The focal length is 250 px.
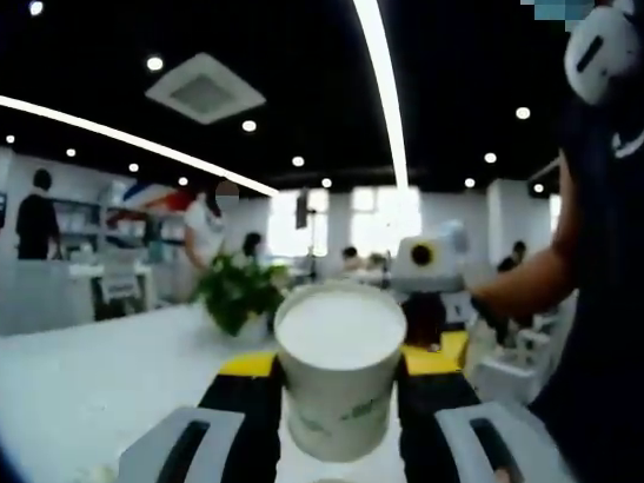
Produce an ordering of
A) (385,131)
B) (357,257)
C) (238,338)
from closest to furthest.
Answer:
1. (238,338)
2. (385,131)
3. (357,257)

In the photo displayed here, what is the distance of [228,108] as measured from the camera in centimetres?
222.3

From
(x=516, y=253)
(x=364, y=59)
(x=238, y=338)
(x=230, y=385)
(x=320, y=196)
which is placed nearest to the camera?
(x=230, y=385)

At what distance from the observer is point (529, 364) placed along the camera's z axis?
127.4 centimetres

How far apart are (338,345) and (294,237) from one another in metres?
6.091

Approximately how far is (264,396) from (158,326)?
1.057 metres

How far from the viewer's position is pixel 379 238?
18.415 ft

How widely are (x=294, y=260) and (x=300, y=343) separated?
19.527 ft

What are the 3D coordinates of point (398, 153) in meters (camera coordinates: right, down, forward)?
(1.133, -1.314, 3.472)

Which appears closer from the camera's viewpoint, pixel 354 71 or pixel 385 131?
pixel 354 71

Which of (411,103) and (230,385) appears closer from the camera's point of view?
(230,385)

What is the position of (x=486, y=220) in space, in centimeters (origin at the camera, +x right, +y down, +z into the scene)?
(368.2, -48.0, 474.9)

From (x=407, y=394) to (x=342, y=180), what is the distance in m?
6.185

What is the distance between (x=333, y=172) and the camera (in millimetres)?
5282

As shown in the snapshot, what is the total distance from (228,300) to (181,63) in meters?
1.967

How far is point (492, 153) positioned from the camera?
357.6 cm

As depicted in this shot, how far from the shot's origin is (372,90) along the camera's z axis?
2565mm

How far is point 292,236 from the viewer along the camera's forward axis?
20.210 ft

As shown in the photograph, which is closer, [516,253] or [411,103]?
[516,253]

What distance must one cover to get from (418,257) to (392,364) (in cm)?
18.5

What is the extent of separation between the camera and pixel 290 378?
0.291ft

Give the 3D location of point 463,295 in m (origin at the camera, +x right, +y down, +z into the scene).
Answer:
(0.152, 0.057, 0.236)

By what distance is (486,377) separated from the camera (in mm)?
823
